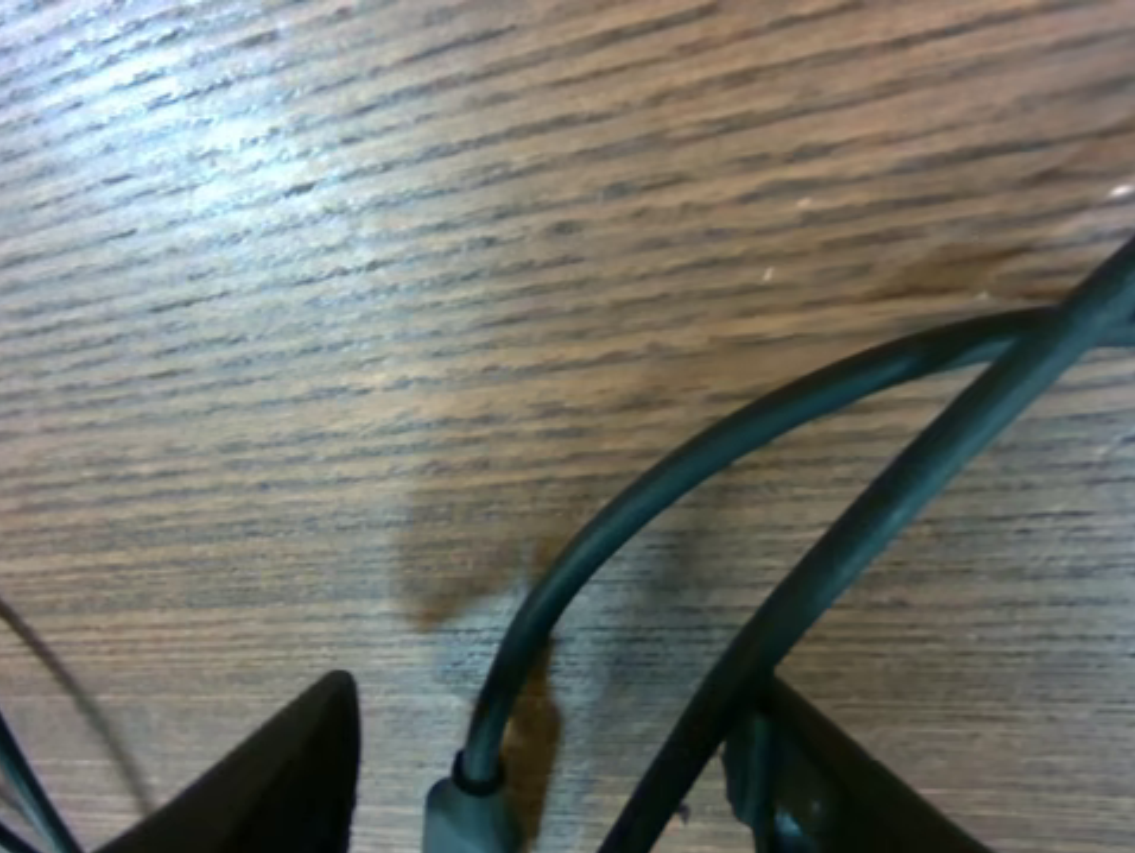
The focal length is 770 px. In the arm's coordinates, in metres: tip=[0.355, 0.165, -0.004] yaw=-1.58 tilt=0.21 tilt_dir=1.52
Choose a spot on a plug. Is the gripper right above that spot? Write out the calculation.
Plug: at (478, 804)
Going straight down, the gripper lands at: (568, 666)
Gap right in the image ~ -0.011 m
Gap up in the image ~ -0.020 m
Image right, in the arm's axes = (cos(yaw), sin(yaw)) = (cos(-1.58), sin(-1.58)) = (-0.009, -1.000)
Image up, in the arm's axes = (-sin(yaw), cos(yaw)) = (1.000, -0.009)
Move = gap right * image right + gap up * image up = -0.011 * (-0.009, -1.000) + (-0.020) * (1.000, -0.009) = (-0.020, 0.011) m
Target = tip + move = (0.355, 0.165) + (-0.020, 0.011) = (0.335, 0.176) m
Distance to move = sqrt((-0.020)**2 + 0.011**2) = 0.023 m
Lined up (within 0.02 m)? 0.023 >= 0.02, so no
